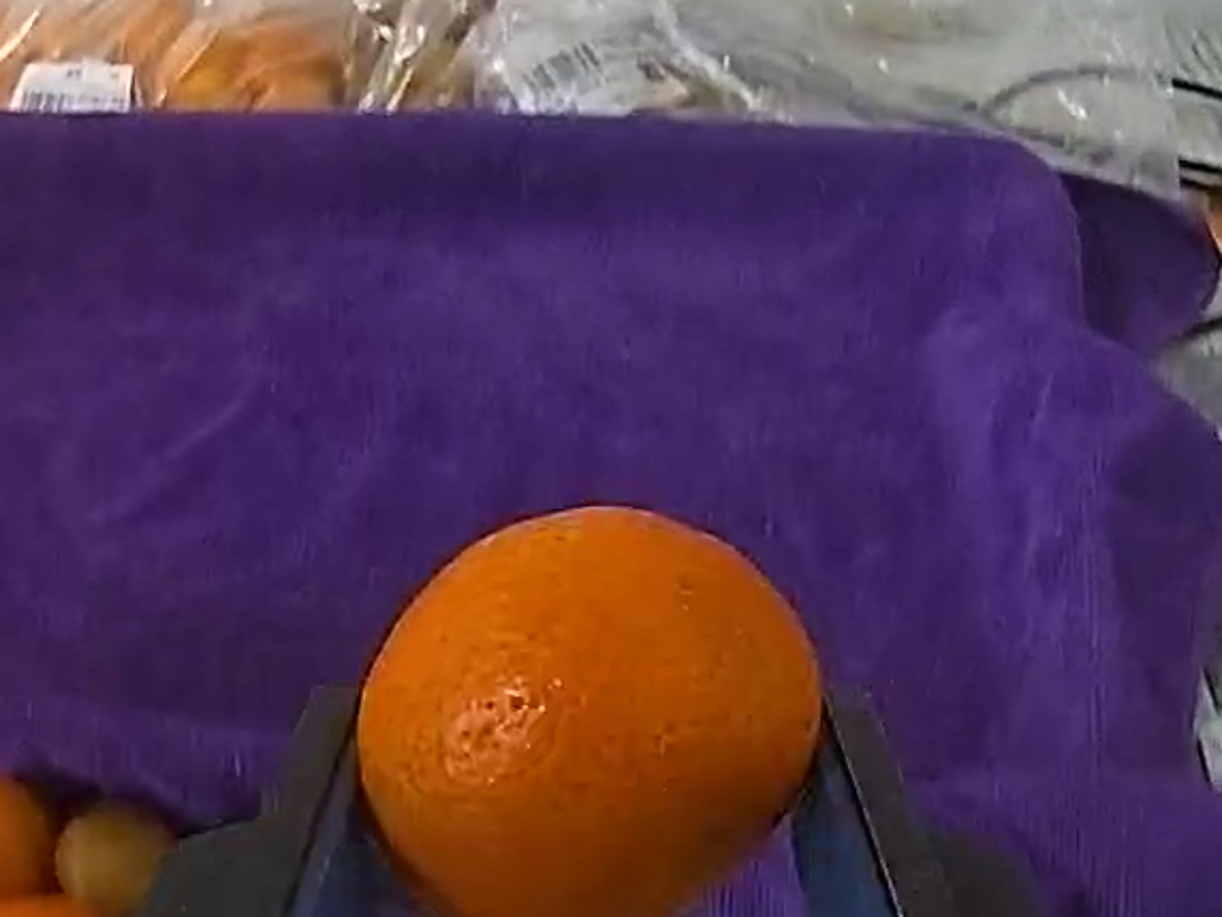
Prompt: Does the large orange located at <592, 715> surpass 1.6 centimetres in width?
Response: Yes

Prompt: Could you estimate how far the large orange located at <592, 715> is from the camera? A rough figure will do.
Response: Looks like 10 centimetres.

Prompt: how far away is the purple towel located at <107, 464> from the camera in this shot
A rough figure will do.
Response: The camera is 32 centimetres from the purple towel located at <107, 464>.

